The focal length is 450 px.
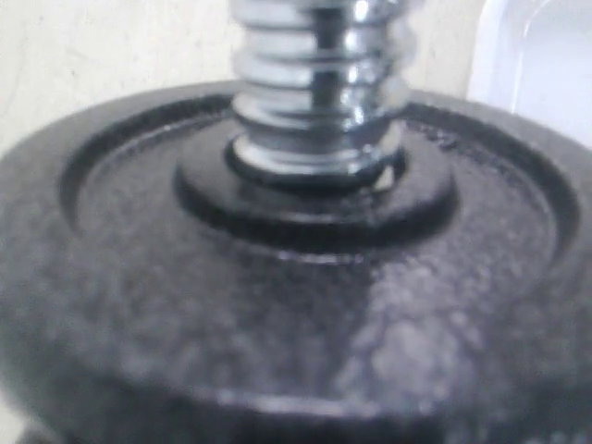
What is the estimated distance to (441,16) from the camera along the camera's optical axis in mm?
181

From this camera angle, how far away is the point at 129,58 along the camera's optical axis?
215mm

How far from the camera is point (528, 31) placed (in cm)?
16.9

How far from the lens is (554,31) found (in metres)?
0.167

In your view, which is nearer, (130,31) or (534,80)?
(534,80)

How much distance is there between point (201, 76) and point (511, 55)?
12.8 cm

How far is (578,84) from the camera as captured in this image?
0.165 meters

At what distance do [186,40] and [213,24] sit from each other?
1.5cm

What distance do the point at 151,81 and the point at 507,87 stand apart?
5.99 inches

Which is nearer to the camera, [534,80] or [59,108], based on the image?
[534,80]

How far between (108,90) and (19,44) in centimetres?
5.7

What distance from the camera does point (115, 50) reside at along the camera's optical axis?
217mm

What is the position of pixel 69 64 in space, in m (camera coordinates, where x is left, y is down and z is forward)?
(0.109, -0.067, 0.224)

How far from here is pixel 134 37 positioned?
21.4 centimetres

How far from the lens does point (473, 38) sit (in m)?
0.177

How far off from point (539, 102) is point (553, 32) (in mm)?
25

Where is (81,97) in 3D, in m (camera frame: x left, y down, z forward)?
(0.103, -0.050, 0.223)

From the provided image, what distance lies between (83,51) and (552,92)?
20.5cm

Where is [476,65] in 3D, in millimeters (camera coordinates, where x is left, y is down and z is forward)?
(-69, -51, 173)

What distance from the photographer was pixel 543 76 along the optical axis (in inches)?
6.62
